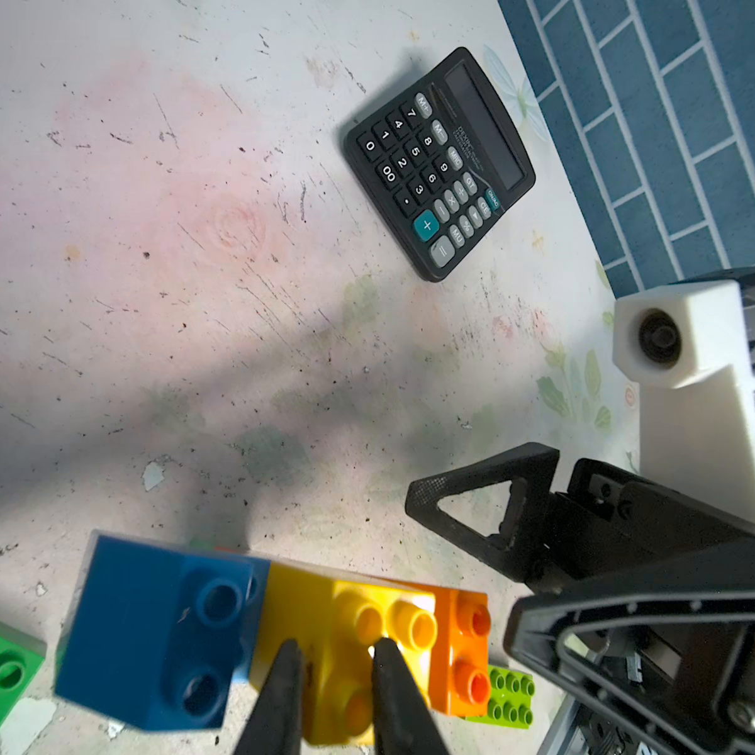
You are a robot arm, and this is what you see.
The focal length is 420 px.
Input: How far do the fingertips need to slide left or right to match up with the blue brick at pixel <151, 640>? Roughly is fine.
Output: Maybe 4 centimeters left.
